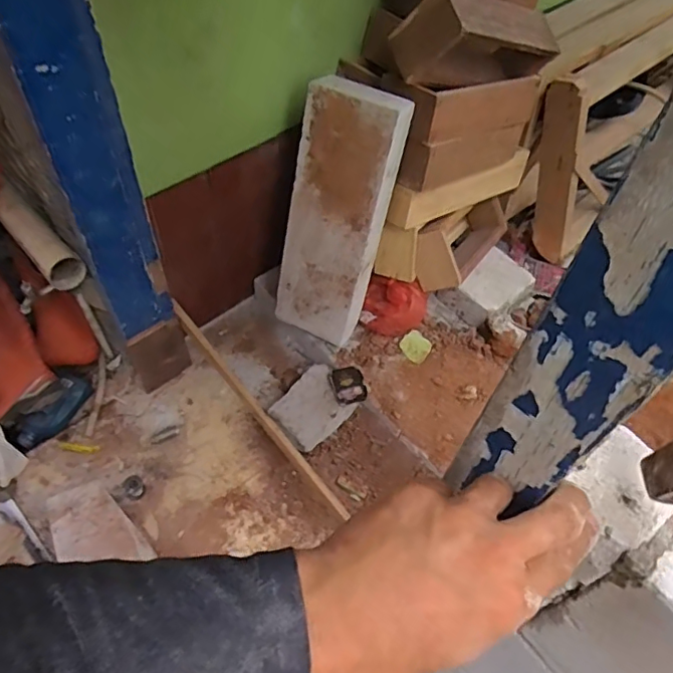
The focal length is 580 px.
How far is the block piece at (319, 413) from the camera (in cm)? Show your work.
Opposite edges: (277, 423), (340, 369)
Actual size ~ 21.1 cm
Size in the image = sqrt((340 - 277)**2 + (423 - 369)**2) = 83 px
Distance from the camera = focal length * actual size / size in the image = 580 * 21.1 / 83 = 147.4 cm
